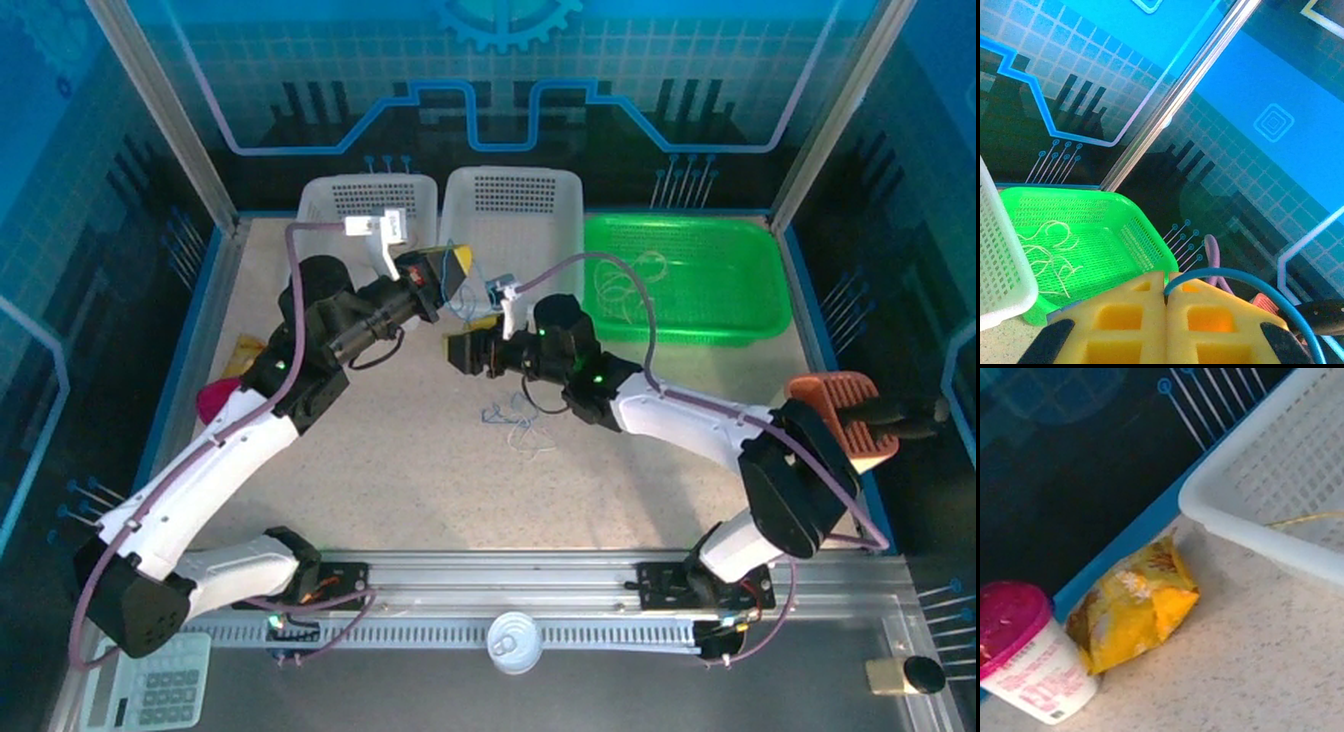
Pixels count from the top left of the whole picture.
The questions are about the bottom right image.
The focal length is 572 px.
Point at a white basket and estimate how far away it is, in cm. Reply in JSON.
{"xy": [1333, 554], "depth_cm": 29.3}
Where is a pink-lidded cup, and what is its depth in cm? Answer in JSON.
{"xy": [1019, 664], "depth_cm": 43.4}
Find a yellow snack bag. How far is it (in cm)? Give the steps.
Location: (1136, 606)
Edge pixels: (1112, 568), (1154, 648)
Apparent span = sqrt((1154 - 1112)**2 + (648 - 568)**2) = 90 px
Physical span ~ 8.1 cm
Depth = focal length * physical span / apparent span = 572 * 8.1 / 90 = 51.5 cm
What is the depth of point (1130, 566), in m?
0.498
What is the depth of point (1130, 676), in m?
0.484
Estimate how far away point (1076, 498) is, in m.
0.636
